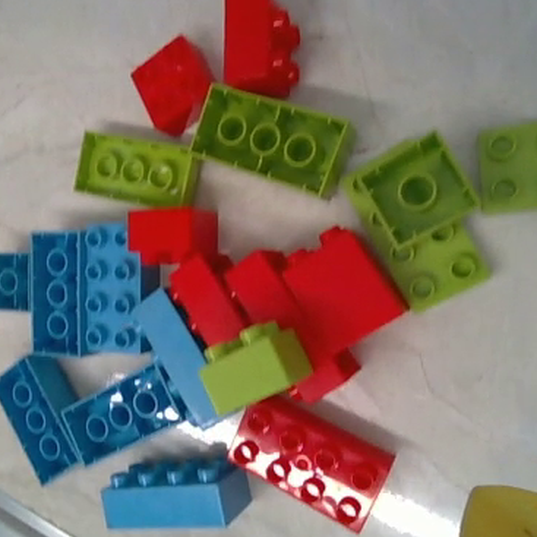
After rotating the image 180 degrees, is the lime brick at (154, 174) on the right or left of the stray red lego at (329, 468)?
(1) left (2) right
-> 2
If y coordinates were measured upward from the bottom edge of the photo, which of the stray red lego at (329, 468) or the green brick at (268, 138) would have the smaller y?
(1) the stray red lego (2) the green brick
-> 1
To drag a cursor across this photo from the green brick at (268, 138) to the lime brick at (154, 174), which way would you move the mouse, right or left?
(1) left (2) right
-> 1
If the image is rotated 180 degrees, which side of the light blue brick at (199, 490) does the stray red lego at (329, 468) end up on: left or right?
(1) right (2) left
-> 2
